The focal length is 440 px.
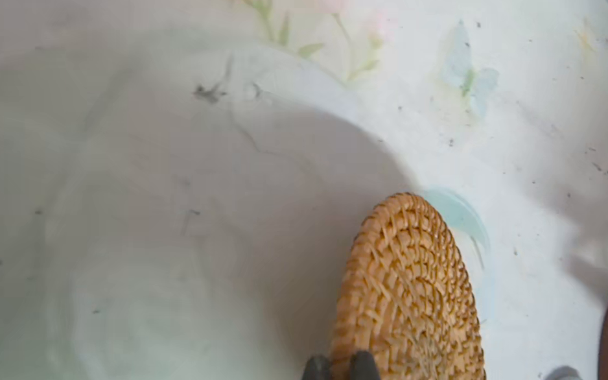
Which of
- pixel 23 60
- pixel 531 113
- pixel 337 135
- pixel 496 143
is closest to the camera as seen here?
pixel 23 60

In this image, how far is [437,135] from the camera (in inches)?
7.34

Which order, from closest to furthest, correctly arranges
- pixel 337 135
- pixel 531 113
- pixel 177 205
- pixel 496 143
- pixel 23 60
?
pixel 23 60, pixel 177 205, pixel 337 135, pixel 496 143, pixel 531 113

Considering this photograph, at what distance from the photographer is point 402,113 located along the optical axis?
17.4 cm

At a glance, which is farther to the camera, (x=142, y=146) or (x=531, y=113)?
(x=531, y=113)

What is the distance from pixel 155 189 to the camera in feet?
0.391

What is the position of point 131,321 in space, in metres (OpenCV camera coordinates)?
(-0.042, 0.029, 0.117)

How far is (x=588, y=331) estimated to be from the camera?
0.275m

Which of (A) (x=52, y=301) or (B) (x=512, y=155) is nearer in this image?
(A) (x=52, y=301)

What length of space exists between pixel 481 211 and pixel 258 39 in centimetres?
13.3

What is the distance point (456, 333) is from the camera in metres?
0.157

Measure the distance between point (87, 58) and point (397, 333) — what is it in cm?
10.4

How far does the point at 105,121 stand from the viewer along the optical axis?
0.112 metres

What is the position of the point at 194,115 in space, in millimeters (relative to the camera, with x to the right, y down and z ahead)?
(-30, -20, 124)

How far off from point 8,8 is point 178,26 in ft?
0.124

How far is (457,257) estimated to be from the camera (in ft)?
0.542

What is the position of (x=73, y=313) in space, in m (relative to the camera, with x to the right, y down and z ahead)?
(-0.052, 0.026, 0.110)

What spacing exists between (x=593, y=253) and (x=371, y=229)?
23.9cm

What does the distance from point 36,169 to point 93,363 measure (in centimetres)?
4.4

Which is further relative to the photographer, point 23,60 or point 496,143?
point 496,143

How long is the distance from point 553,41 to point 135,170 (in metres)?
0.255

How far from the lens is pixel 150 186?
0.118m

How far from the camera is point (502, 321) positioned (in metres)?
0.215
